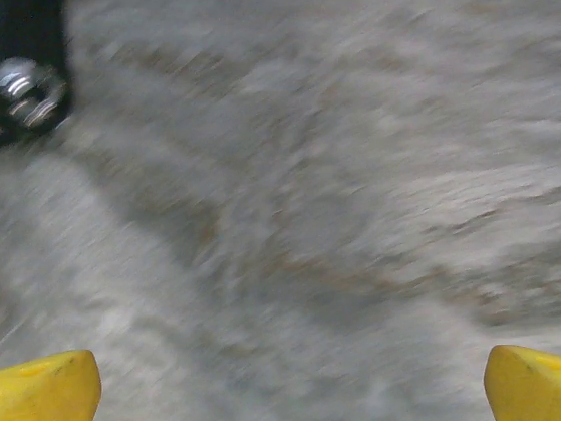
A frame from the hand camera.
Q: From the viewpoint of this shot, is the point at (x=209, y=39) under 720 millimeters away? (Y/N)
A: Y
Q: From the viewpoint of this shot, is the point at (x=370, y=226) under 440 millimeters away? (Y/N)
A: Y
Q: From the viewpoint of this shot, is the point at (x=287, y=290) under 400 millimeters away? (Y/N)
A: Y
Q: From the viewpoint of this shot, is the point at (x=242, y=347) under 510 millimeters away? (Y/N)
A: Y
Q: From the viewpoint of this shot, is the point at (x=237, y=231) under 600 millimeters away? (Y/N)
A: Y
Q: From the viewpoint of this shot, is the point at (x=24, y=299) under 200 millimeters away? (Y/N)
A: N
